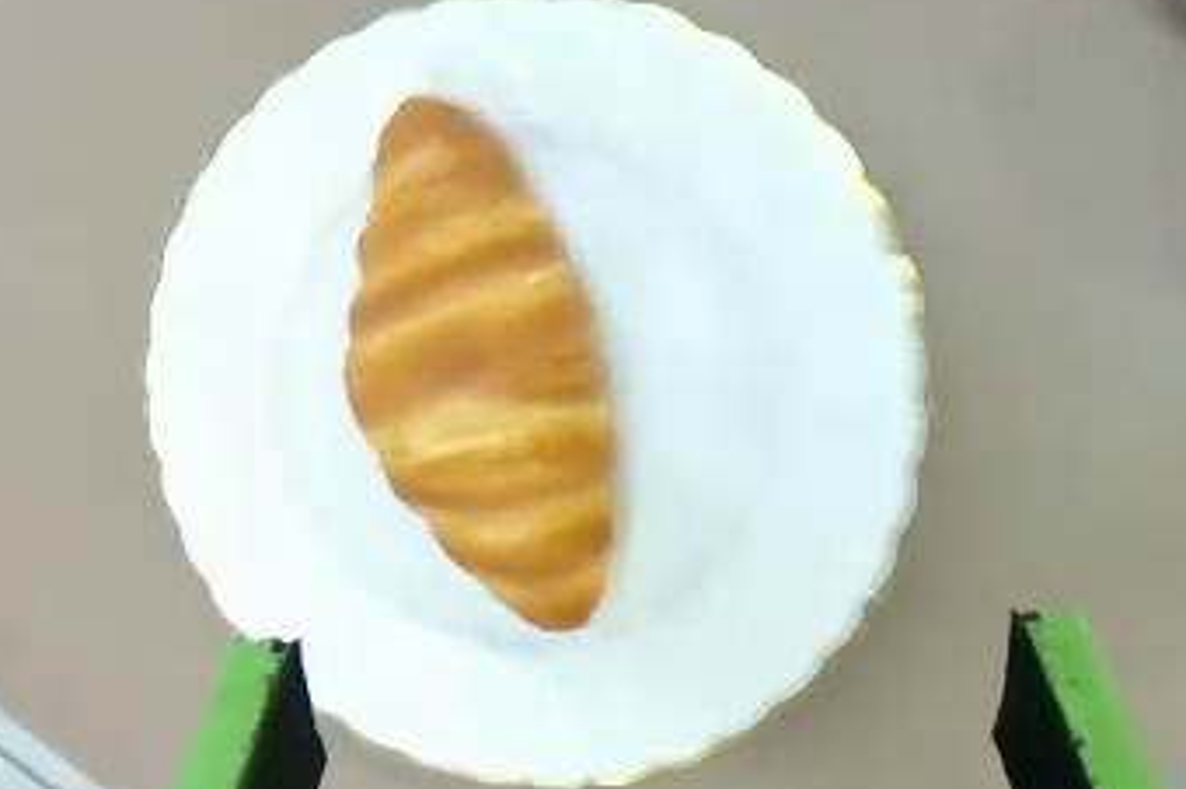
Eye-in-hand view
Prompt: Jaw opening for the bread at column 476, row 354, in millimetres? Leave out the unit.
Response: 67

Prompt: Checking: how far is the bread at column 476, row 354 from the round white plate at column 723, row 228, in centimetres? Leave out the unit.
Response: 8

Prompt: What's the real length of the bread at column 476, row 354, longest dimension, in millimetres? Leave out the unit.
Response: 136

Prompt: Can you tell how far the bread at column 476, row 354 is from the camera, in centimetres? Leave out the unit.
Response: 31

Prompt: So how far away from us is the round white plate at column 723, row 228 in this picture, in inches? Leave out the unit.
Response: 13

